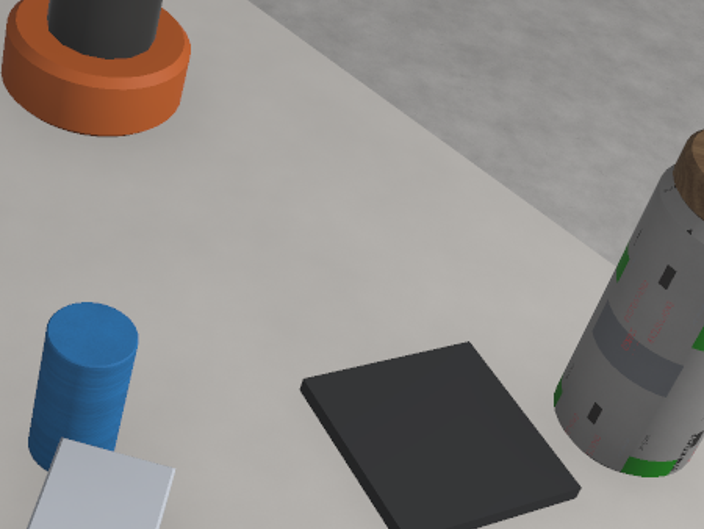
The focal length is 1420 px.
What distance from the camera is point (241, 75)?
2.449 ft

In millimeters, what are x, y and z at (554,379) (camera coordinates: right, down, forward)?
(89, 50, 629)

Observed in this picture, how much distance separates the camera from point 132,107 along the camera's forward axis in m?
0.666

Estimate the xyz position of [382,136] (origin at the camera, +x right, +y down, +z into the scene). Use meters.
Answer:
(0.016, -0.066, 0.737)

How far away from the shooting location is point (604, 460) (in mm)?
587

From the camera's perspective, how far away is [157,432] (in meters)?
0.546

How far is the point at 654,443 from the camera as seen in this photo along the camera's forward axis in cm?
57.6

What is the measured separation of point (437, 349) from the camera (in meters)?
0.614

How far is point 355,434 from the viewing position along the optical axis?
1.849 feet

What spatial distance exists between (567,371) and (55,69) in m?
0.270

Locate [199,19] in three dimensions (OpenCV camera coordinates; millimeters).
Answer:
(-84, -135, 778)

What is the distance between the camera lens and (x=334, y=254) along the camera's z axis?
655 millimetres

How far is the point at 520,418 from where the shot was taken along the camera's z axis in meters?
0.595

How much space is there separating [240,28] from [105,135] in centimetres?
14.1
